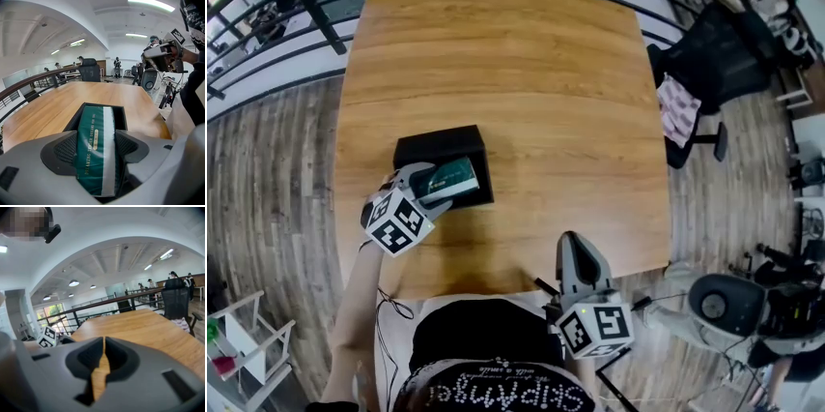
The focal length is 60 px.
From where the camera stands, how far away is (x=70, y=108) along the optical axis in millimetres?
296

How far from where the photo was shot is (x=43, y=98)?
0.387 metres

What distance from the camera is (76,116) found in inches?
5.33

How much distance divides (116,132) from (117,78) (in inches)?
187.88

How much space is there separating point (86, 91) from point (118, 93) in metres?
0.264

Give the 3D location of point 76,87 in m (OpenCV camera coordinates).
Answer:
(-0.261, -0.152, 0.579)

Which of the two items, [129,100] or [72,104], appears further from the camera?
[129,100]

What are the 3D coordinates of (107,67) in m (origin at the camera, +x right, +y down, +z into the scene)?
(0.483, -2.823, 4.525)

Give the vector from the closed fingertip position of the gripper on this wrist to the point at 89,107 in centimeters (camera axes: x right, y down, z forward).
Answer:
(-2.3, -4.1, 0.8)

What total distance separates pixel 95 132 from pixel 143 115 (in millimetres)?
273

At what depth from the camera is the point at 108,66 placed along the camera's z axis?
4.443 m

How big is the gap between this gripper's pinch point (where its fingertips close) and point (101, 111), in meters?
0.035

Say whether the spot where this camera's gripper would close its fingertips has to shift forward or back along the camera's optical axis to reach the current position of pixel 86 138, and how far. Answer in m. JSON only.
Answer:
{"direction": "back", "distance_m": 0.027}

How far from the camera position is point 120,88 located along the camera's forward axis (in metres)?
0.548

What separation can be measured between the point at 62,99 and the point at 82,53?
571.9 cm

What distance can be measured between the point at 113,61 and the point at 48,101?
503.4 centimetres

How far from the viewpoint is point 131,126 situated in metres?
0.216

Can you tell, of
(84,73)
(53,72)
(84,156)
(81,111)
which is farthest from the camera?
(84,73)

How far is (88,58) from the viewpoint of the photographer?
1.108 metres

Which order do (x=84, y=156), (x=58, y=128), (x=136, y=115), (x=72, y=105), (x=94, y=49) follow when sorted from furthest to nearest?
(x=94, y=49), (x=72, y=105), (x=136, y=115), (x=58, y=128), (x=84, y=156)

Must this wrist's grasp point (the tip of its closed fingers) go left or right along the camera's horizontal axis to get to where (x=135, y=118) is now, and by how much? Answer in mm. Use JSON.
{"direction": "right", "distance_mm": 150}

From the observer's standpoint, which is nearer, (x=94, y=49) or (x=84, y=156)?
(x=84, y=156)

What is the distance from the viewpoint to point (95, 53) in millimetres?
4085

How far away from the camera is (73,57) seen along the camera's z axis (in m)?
4.241

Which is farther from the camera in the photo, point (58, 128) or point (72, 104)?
point (72, 104)

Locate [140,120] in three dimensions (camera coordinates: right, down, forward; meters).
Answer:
(0.168, 0.077, 0.243)

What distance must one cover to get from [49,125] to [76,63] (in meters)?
6.008
